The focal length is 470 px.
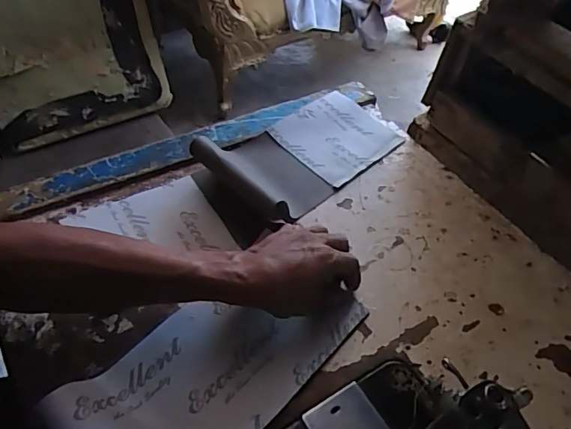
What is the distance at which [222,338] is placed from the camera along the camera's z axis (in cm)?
47.0

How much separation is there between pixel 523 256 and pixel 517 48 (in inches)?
10.36

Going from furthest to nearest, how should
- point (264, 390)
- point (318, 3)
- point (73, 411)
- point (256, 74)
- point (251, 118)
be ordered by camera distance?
point (256, 74), point (318, 3), point (251, 118), point (264, 390), point (73, 411)

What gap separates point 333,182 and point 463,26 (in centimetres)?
28.1

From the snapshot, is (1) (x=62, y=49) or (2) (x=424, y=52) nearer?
(1) (x=62, y=49)

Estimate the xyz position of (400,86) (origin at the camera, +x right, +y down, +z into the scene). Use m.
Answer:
(0.518, -0.575, 2.134)

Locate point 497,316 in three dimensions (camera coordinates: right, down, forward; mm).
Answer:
(229, 111, 514)

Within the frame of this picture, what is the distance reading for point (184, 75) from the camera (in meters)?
1.884

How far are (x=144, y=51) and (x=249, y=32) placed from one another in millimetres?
367

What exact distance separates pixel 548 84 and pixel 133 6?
1319 mm

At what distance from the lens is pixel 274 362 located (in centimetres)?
45.6

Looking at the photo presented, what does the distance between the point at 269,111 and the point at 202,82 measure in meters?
1.263

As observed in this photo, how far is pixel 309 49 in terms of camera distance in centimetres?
226.6

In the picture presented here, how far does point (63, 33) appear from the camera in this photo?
4.705 ft

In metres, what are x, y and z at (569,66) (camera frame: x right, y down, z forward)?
(0.342, -0.178, 0.569)

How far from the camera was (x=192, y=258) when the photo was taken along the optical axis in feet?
1.416

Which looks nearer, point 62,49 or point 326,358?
point 326,358

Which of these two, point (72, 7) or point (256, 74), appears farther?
point (256, 74)

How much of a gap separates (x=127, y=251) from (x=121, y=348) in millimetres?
106

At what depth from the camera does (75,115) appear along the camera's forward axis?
155.2 cm

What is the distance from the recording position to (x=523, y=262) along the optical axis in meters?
0.567

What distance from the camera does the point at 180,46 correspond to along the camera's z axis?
7.211ft

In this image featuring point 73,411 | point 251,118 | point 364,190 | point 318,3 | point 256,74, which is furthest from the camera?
point 256,74
